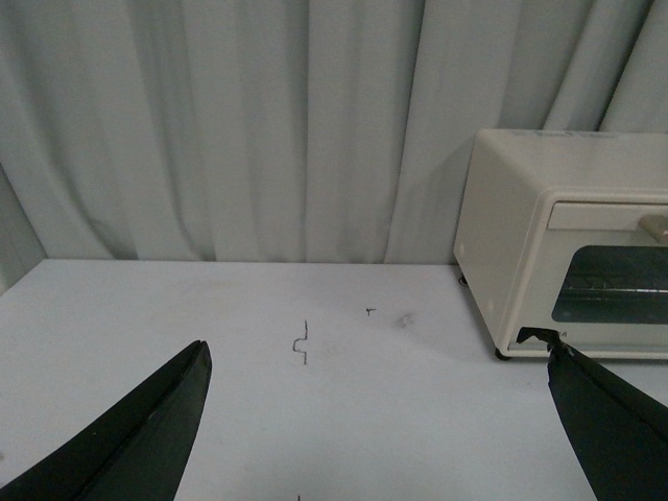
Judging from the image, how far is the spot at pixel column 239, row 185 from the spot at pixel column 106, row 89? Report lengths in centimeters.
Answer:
Approximately 18 centimeters
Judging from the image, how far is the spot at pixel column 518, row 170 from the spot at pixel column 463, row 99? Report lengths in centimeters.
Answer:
Approximately 14 centimeters
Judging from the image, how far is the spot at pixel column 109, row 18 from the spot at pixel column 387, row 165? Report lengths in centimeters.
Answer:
Approximately 34 centimeters
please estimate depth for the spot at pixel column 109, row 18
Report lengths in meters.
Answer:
Approximately 0.43 meters
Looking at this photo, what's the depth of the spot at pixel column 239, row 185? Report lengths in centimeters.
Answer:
Approximately 53 centimeters
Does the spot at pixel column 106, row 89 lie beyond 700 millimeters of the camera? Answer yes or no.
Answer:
No
